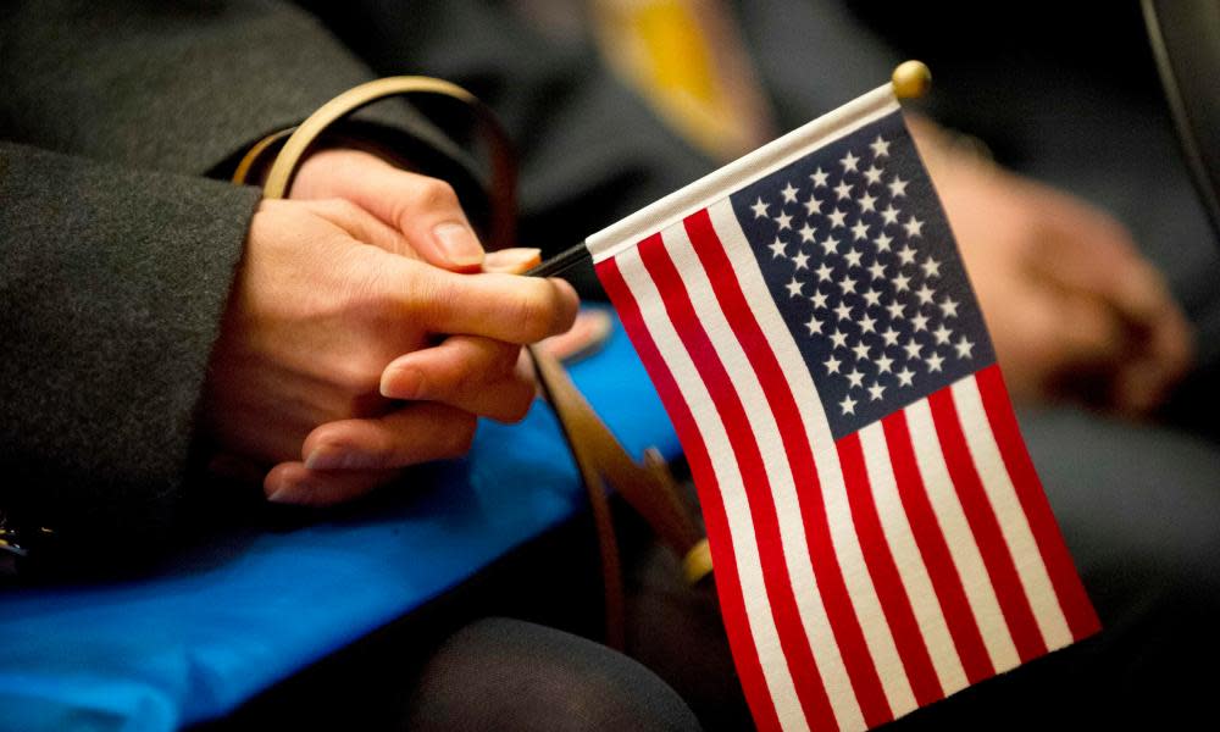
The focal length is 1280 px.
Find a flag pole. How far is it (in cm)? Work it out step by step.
Position in the image: (903, 87)
Endpoints: (526, 273), (929, 72)
Size in the image = √((929 - 526)² + (273 - 72)²) = 450 px
Actual size ≈ 13.0 cm
Depth = focal length × actual size / size in the image = 1280 × 13.0 / 450 = 37.0 cm
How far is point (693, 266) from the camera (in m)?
0.40
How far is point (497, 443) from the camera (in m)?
0.48
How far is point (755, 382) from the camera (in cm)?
40.0
